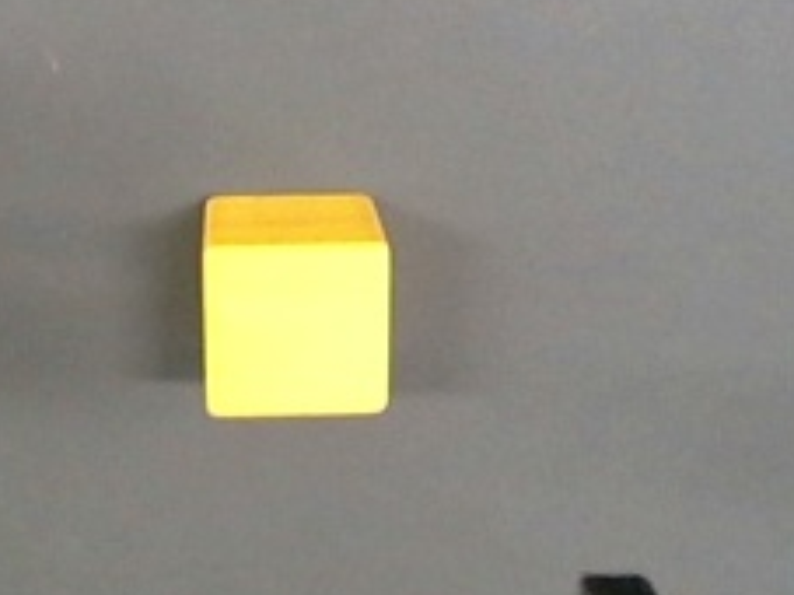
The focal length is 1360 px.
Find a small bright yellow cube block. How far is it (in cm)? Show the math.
Position in the image: (292, 260)
Opposite edges: (297, 197), (297, 414)
Apparent size = 414 - 197 = 217 px
Physical size: about 6.3 cm
Depth = focal length * physical size / apparent size = 1360 * 6.3 / 217 = 39.5 cm
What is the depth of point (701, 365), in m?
0.431
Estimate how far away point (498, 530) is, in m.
0.442
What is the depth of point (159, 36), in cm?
40.0
